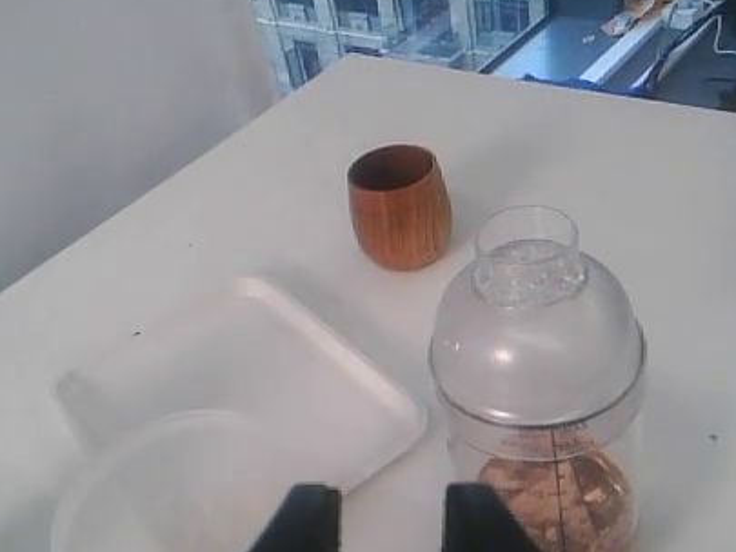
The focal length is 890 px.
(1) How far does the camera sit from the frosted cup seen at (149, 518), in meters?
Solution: 0.535 m
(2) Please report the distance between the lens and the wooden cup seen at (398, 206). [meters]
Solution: 0.653 m
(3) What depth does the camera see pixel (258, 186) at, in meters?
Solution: 0.835 m
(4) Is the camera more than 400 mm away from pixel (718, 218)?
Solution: Yes
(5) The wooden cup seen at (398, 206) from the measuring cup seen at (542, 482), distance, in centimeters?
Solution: 33.0 cm
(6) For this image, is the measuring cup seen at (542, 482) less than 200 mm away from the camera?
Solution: No
